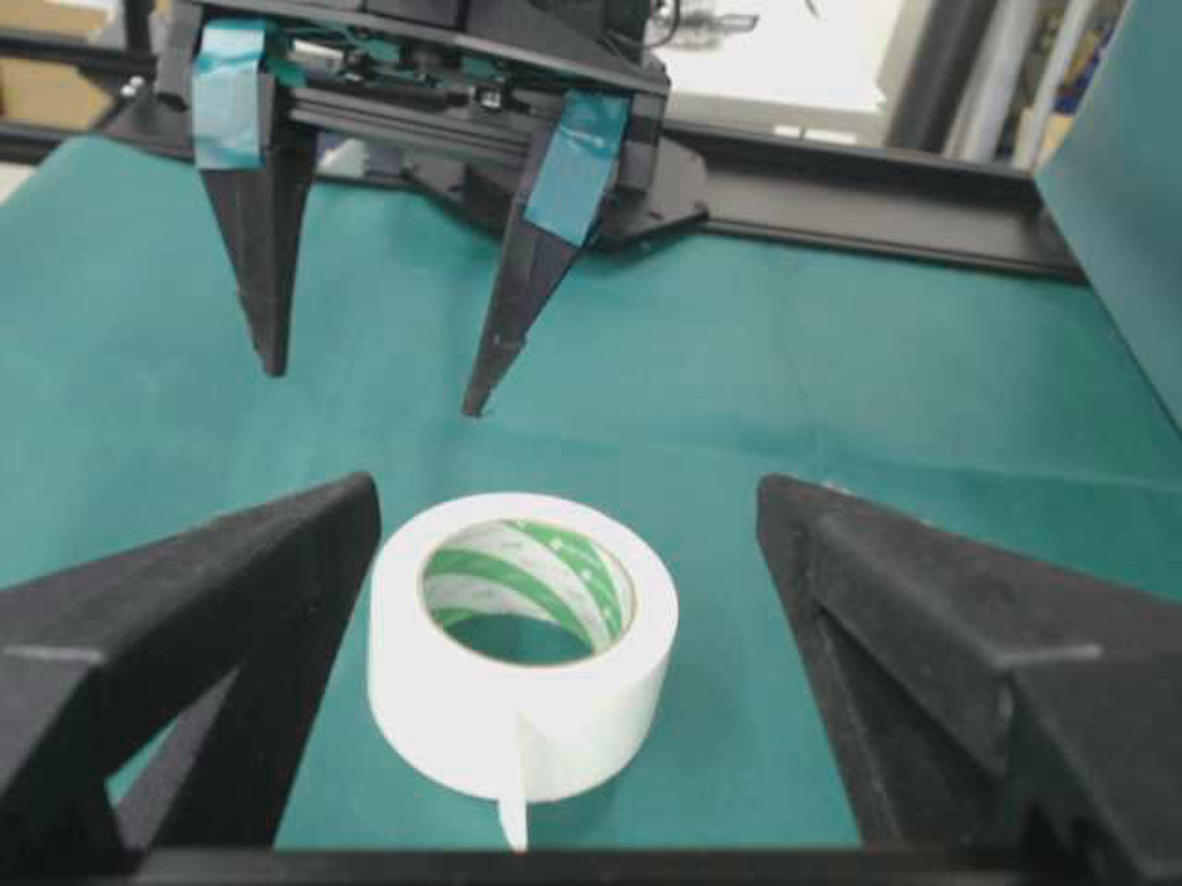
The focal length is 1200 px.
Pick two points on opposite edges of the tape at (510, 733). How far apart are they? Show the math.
Physical span: about 12.1 cm
Edge pixels: (416, 766), (613, 520)
Apparent span = sqrt((613 - 416)^2 + (766 - 520)^2) = 315 px
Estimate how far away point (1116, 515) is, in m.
0.61
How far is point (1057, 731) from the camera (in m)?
0.08
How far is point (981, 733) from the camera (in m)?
0.09
